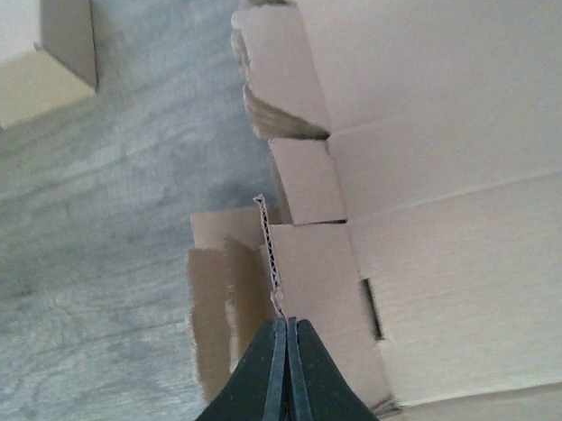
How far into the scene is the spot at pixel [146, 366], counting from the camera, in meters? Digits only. 0.221
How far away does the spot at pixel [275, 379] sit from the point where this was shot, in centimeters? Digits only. 6.5
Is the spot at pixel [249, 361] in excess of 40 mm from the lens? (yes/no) yes
